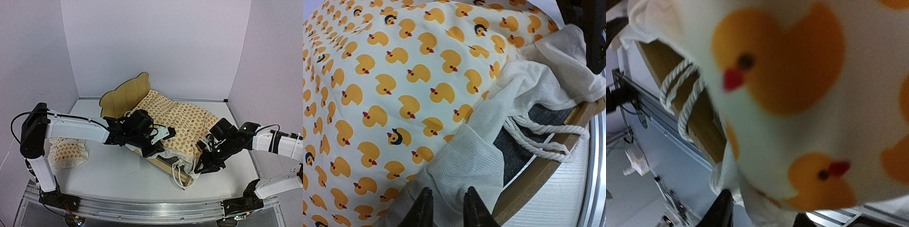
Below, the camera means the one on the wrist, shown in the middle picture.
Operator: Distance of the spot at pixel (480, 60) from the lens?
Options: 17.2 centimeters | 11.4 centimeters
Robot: 11.4 centimeters
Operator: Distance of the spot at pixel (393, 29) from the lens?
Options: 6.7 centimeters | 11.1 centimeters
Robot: 11.1 centimeters
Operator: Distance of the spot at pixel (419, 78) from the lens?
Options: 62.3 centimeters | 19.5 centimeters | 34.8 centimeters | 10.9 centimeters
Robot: 10.9 centimeters
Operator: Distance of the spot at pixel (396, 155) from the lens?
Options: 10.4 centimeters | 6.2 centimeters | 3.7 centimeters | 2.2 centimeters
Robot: 10.4 centimeters
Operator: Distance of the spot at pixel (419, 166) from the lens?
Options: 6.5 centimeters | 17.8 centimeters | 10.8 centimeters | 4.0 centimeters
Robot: 10.8 centimeters
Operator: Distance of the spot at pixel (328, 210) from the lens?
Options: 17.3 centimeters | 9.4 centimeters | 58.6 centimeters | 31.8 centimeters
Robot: 9.4 centimeters
